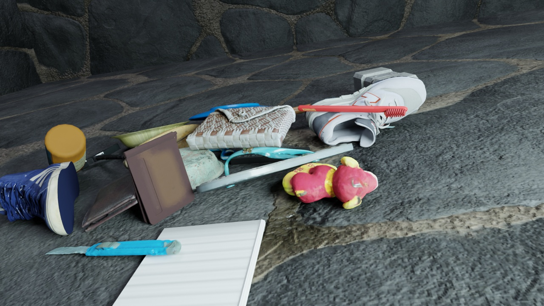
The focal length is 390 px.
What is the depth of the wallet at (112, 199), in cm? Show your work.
Opposite edges: (82, 221), (135, 190)
Real size across the view ~ 9.7 cm
Size in pixels = sqrt((135 - 82)**2 + (221 - 190)**2) = 61 px
Depth = focal length * real size / size in pixels = 390 * 9.7 / 61 = 62.0 cm
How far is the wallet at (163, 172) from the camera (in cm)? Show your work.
Opposite edges: (149, 141), (171, 214)
Real size across the view ~ 11.4 cm
Size in pixels = sqrt((171 - 149)**2 + (214 - 141)**2) = 76 px
Depth = focal length * real size / size in pixels = 390 * 11.4 / 76 = 58.5 cm
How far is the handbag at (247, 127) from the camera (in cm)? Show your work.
Opposite edges: (195, 129), (291, 125)
Real size across the view ~ 18.1 cm
Size in pixels = sqrt((291 - 195)**2 + (129 - 125)**2) = 96 px
Depth = focal length * real size / size in pixels = 390 * 18.1 / 96 = 73.5 cm
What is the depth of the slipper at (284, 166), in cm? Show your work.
Opposite edges: (196, 188), (352, 145)
Real size across the view ~ 26.1 cm
Size in pixels = sqrt((352 - 196)**2 + (188 - 145)**2) = 162 px
Depth = focal length * real size / size in pixels = 390 * 26.1 / 162 = 62.8 cm
